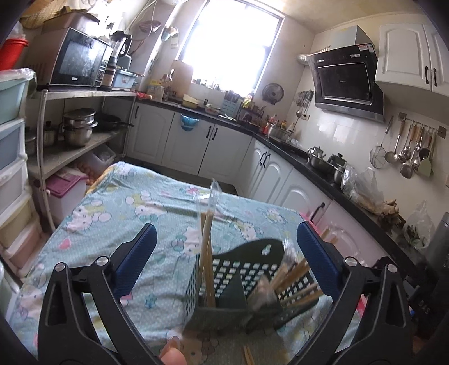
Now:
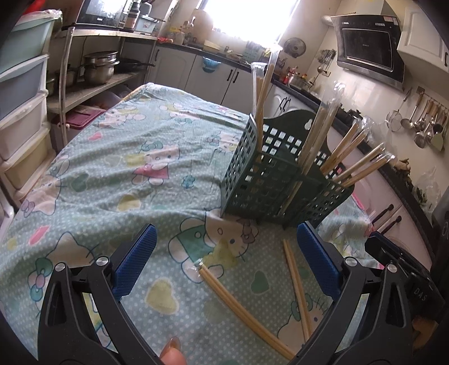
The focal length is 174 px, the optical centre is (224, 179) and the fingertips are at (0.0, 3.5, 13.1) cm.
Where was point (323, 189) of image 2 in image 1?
[279, 314]
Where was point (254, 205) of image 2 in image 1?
[212, 325]
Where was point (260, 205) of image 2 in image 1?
[218, 325]
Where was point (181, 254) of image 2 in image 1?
out of view
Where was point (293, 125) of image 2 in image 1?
[249, 253]
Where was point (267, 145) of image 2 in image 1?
[219, 278]
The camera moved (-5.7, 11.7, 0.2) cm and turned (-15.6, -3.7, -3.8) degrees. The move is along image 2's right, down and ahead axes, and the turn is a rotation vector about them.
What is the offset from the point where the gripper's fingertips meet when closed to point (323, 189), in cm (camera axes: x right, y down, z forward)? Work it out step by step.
In image 1: (279, 314)
Lens distortion: too large to triangulate
Depth by eye ~ 20.7 cm
Right of the camera ~ 13.6 cm
Down from the camera ~ 1.5 cm
Offset = (right, down, depth) - fingertips = (13.6, 1.5, 20.7) - (0.0, 3.5, 13.1) = (13.6, -2.0, 7.6) cm
Between the fingers? no
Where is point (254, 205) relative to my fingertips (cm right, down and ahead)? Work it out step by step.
In image 1: (212, 325)
Lens distortion: too large to triangulate
Depth by eye ~ 22.5 cm
Right of the camera ~ 4.0 cm
Down from the camera ~ 3.5 cm
Offset = (right, down, depth) - fingertips = (4.0, 3.5, 22.5) - (0.0, 3.5, 13.1) = (4.0, 0.0, 9.4) cm
Between the fingers? no
